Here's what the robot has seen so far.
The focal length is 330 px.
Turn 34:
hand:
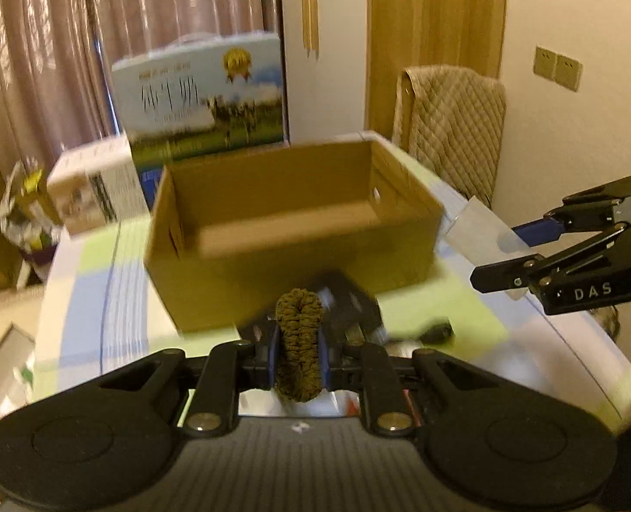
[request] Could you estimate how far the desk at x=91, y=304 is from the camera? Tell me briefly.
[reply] 404 millimetres or so.
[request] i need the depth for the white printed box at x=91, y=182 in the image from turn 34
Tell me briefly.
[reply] Looks like 464 millimetres.
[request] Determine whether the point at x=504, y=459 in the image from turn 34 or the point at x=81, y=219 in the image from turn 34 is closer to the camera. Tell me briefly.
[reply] The point at x=504, y=459 in the image from turn 34 is the nearer one.
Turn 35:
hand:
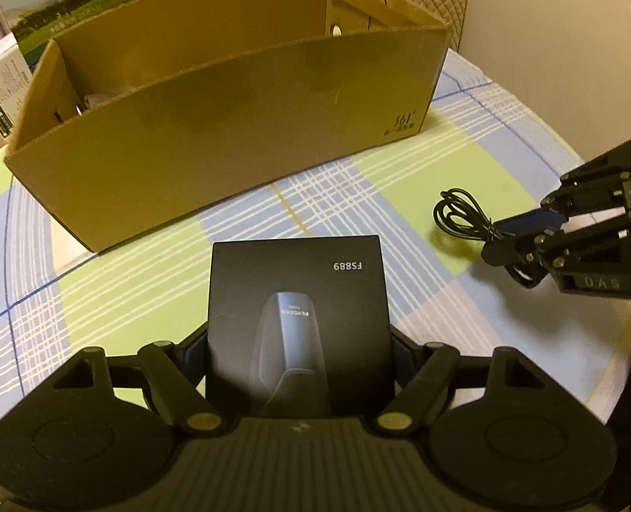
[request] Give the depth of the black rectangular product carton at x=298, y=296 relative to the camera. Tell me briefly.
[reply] 134 millimetres, roughly.
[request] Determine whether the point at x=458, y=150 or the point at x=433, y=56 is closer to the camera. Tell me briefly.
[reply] Looks like the point at x=433, y=56.
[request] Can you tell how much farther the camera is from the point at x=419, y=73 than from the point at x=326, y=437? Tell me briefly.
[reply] Depth difference is 172 millimetres.
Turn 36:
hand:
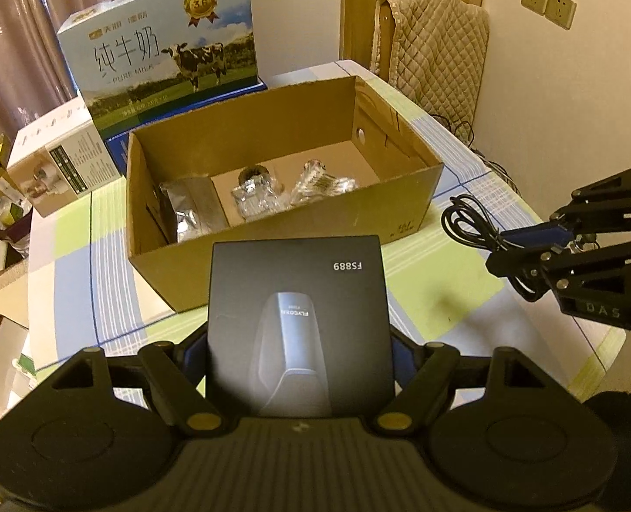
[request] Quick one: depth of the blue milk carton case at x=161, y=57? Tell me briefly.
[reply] About 359 millimetres.
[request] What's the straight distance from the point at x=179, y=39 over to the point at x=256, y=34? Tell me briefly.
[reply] Close to 1070 millimetres.
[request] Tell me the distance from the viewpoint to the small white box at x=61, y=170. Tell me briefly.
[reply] 403 millimetres, roughly.
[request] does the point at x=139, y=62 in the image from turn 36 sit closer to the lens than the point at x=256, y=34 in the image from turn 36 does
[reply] yes
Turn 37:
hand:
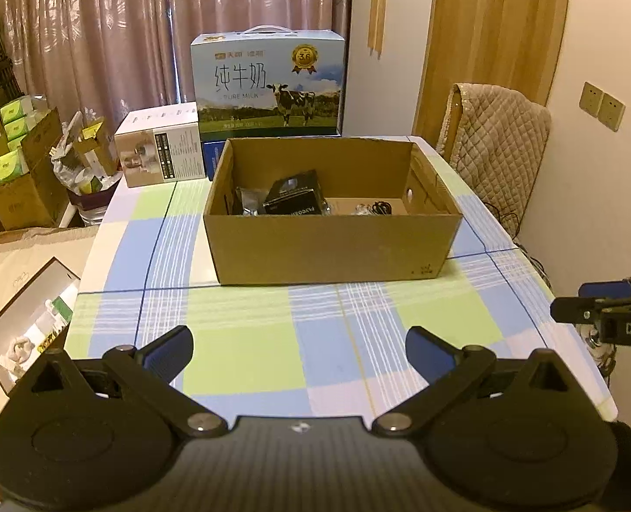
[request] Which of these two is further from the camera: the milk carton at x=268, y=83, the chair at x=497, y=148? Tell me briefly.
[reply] The more distant is the chair.
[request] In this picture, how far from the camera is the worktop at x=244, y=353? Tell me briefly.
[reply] Its depth is about 388 millimetres.
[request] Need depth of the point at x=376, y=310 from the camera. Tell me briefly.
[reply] Looks like 449 millimetres.
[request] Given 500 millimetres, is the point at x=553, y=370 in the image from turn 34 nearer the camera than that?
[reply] yes
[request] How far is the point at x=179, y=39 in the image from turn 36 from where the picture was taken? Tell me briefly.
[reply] Roughly 350 millimetres from the viewpoint.
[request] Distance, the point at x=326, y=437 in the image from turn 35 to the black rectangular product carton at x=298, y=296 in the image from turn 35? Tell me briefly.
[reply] Looks like 80 millimetres.
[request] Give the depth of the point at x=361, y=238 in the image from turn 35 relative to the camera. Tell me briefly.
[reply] Maybe 145 millimetres.
